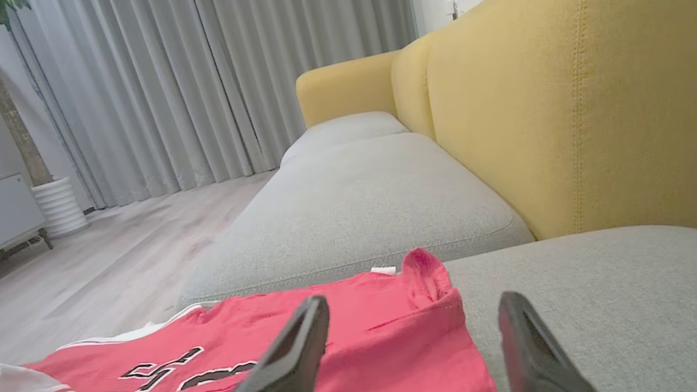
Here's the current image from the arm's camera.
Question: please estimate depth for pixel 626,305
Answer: It's 27.5 cm away.

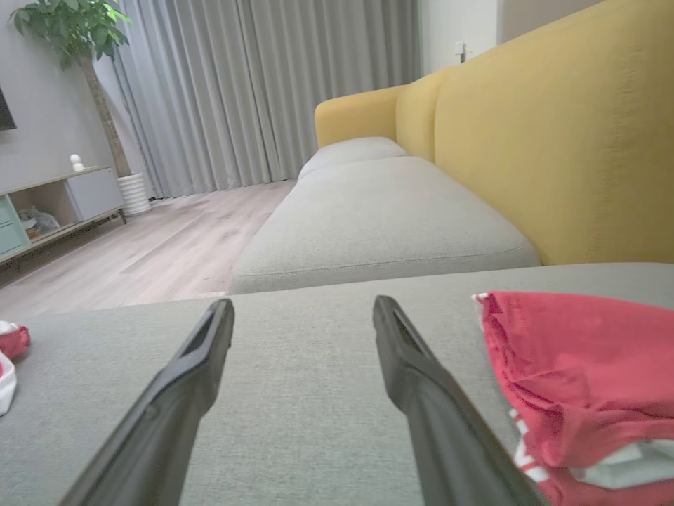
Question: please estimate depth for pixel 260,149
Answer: It's 357.9 cm away.

